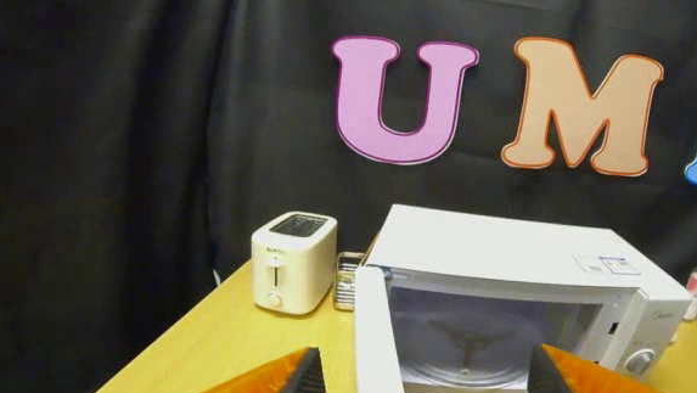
Quick one: depth of point (150,337) in inches? Answer: 29in or so.
Point (307,341) and point (454,66): which is further from the camera? Answer: I think point (454,66).
Length of the straight line joining point (669,228) and point (454,66) in inches? Answer: Estimated: 26in.
